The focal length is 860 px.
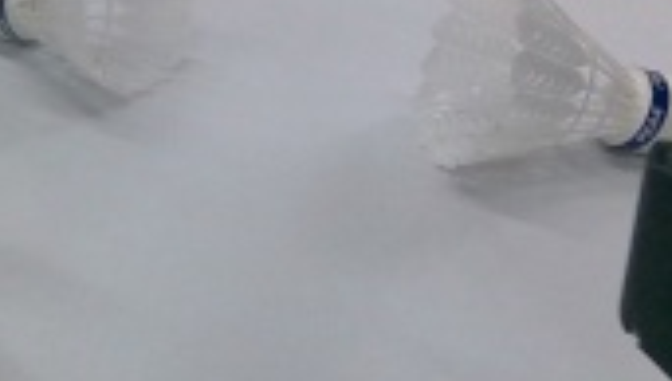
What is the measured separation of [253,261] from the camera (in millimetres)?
226

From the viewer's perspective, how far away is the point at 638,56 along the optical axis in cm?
36.4

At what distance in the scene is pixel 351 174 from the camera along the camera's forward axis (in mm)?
266

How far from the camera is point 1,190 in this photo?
235 mm

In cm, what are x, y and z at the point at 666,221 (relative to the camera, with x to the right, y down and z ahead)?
(3.1, 0.3, 9.2)

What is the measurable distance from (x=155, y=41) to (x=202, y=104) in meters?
0.038

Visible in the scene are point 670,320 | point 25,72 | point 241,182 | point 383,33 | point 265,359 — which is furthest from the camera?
point 383,33

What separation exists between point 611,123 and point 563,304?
0.070 meters

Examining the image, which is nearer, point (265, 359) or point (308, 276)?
point (265, 359)

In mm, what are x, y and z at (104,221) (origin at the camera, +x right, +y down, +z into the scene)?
(-64, 9, 230)

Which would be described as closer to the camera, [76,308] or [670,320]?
[670,320]

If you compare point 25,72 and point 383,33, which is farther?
point 383,33

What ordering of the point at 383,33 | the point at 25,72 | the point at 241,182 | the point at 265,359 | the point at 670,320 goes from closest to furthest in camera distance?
the point at 670,320 → the point at 265,359 → the point at 241,182 → the point at 25,72 → the point at 383,33

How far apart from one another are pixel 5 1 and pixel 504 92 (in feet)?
0.581

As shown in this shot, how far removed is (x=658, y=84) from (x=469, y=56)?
2.20 inches

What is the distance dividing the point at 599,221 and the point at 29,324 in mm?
162

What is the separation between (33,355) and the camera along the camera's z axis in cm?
18.8

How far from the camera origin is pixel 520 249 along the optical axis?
247 mm

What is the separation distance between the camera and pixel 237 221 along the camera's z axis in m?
0.239

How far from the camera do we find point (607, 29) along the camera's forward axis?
0.384 metres

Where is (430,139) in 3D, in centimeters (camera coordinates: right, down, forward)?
(2.9, -1.7, 28.7)

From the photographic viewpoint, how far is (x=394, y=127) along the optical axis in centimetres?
29.4
